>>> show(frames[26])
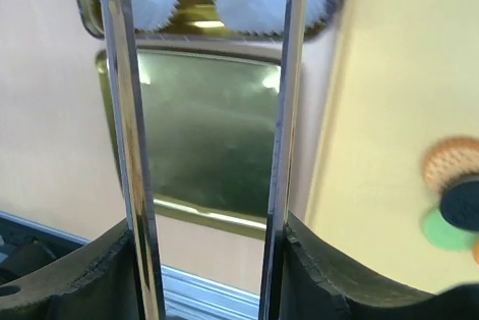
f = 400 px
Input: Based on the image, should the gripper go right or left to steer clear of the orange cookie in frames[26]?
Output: left
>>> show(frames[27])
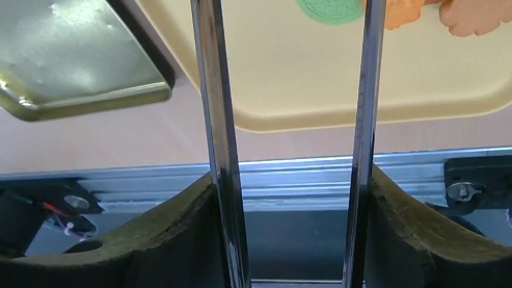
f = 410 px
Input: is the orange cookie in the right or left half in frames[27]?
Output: right
